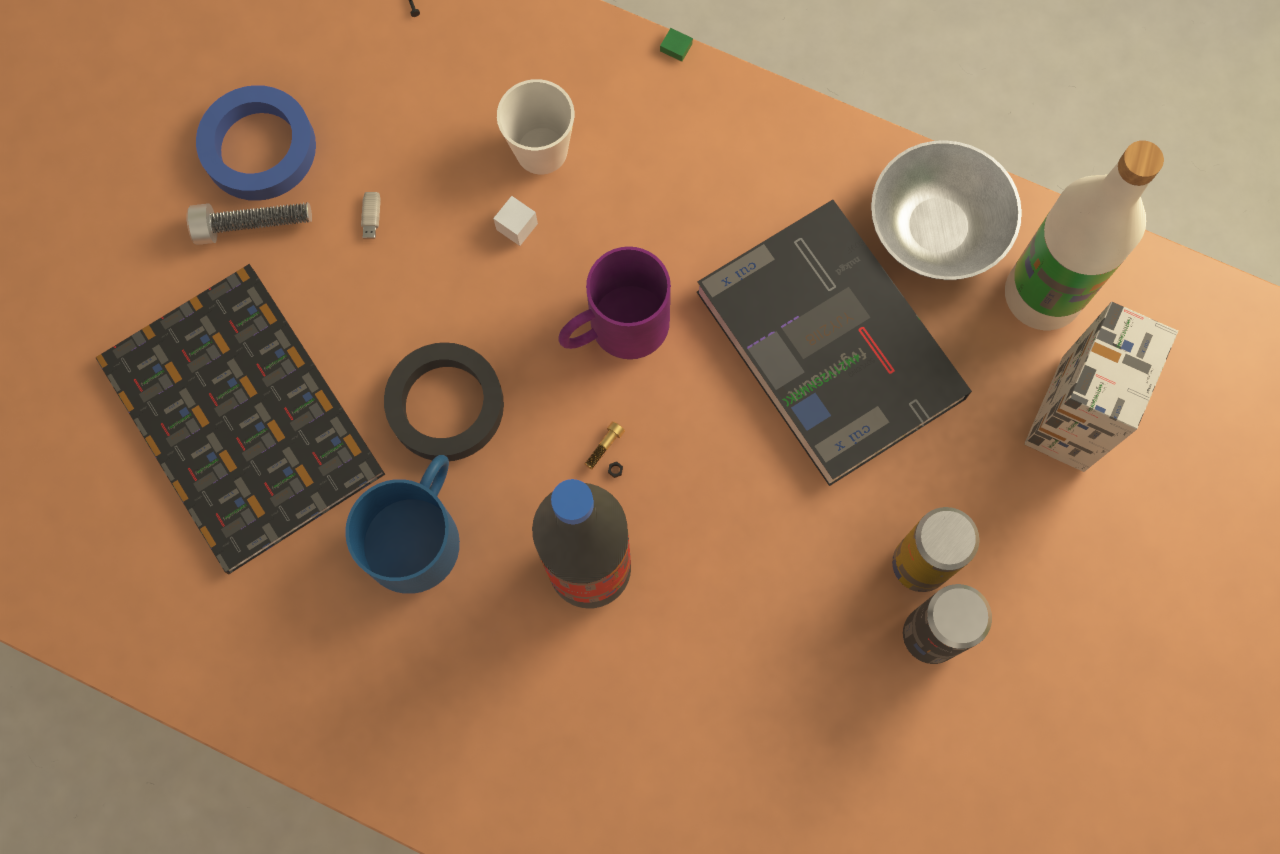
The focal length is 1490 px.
Seen from the camera, the mug near x=405, y=532 lies at a depth of 1.37 meters.
In the comparison between the bowl near x=946, y=210 and the bottle near x=583, y=543, the closer to the camera is the bottle.
Comparing the spot at x=643, y=13 with the spot at x=301, y=396, the nearer to the camera is the spot at x=301, y=396.
Comparing the spot at x=37, y=741 and the spot at x=337, y=486, the smaller distance from the camera belongs to the spot at x=337, y=486.
